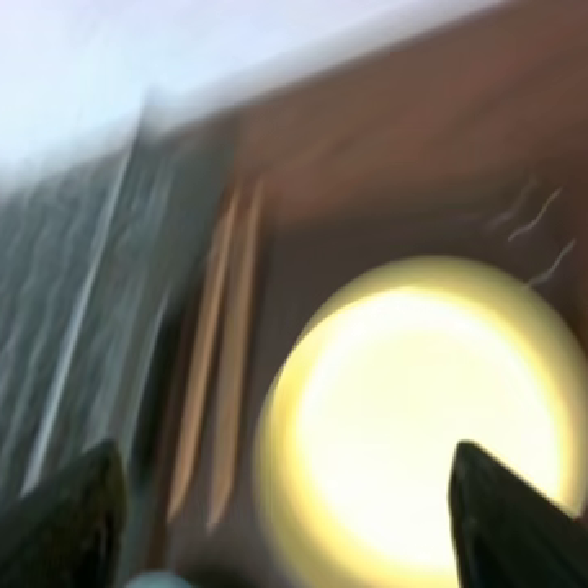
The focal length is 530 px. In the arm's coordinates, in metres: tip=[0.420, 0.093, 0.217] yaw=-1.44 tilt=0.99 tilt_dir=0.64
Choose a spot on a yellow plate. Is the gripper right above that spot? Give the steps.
Yellow plate: at (436, 360)
Spot straight below the gripper: (551, 503)
Gap right in the image: about -0.048 m
Gap up in the image: about 0.078 m
Image right, in the arm's axes = (cos(yaw), sin(yaw)) = (cos(-1.44), sin(-1.44)) = (0.130, -0.991)
Image up, in the arm's axes = (-sin(yaw), cos(yaw)) = (0.991, 0.130)
Move = gap right * image right + gap up * image up = -0.048 * (0.130, -0.991) + 0.078 * (0.991, 0.130) = (0.071, 0.058) m
Target = tip + move = (0.420, 0.093) + (0.071, 0.058) = (0.491, 0.151) m
Length of the move = sqrt(0.071^2 + 0.058^2) = 0.092 m
Lined up (within 0.02 m)? 0.092 >= 0.02, so no
